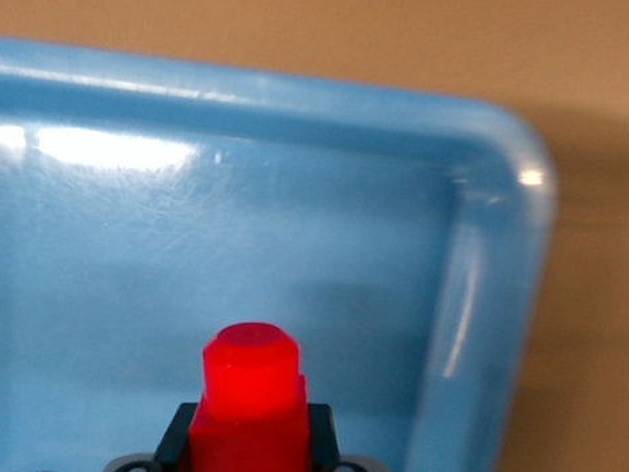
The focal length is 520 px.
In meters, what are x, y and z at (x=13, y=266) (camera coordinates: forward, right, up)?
(0.211, -0.128, -0.013)

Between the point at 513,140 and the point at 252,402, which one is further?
the point at 513,140

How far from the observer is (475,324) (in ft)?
0.703

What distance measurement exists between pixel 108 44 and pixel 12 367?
0.473ft

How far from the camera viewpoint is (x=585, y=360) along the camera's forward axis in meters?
0.237

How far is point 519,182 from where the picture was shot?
0.191 meters

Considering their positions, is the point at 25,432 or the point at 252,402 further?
the point at 25,432

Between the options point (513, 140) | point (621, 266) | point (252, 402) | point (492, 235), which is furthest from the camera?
point (621, 266)

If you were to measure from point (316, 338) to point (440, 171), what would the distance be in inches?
3.46

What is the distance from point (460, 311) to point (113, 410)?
0.159 metres

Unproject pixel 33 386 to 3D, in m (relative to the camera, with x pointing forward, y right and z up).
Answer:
(0.220, -0.125, -0.067)

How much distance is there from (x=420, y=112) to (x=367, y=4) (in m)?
0.054

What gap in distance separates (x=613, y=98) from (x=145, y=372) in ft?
0.748

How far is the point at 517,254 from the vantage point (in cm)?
19.7

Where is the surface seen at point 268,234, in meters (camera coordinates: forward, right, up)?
(0.217, -0.019, 0.001)

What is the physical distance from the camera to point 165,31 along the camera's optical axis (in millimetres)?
201

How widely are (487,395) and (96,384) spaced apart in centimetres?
16.7

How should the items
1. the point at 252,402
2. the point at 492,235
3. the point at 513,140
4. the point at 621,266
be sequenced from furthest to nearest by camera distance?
the point at 621,266 → the point at 492,235 → the point at 513,140 → the point at 252,402

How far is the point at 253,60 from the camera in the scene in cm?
20.5

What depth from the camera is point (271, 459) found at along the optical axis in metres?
0.130

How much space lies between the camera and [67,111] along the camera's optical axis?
197 mm

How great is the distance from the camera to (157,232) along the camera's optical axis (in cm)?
21.3

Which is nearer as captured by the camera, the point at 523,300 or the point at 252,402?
the point at 252,402
